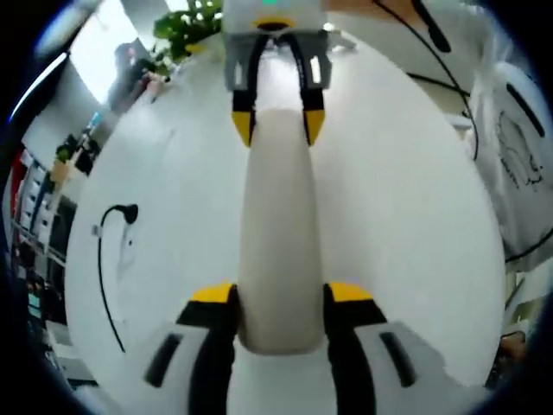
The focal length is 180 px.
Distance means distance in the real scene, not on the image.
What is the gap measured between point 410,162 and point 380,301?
0.561 feet

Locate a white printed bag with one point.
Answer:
[518,156]

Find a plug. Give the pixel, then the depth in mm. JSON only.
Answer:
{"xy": [131, 213], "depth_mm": 225}

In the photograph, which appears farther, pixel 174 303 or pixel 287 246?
pixel 174 303

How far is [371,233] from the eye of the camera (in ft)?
0.531

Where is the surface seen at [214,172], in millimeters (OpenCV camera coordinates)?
(-93, -46, 234)

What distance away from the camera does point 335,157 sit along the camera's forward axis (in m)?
0.207

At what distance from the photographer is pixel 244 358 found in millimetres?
128

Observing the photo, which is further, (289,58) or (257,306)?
(289,58)

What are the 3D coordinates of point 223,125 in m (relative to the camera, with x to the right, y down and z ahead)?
(-0.102, -0.138, 0.280)

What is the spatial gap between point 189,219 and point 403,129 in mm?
328

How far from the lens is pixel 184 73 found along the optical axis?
1.903 ft

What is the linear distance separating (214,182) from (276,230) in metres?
0.148

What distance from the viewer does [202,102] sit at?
350 mm

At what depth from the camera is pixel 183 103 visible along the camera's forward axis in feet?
1.254

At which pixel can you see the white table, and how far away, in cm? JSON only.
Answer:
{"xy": [406, 216], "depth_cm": 16.0}

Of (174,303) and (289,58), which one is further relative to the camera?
(289,58)

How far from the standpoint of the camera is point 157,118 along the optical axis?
391mm

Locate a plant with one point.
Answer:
[186,30]

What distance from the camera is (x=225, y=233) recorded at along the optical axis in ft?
0.628

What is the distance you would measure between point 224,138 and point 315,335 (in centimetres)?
27.8

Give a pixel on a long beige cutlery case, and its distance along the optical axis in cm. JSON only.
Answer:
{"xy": [277, 225], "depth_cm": 11.5}
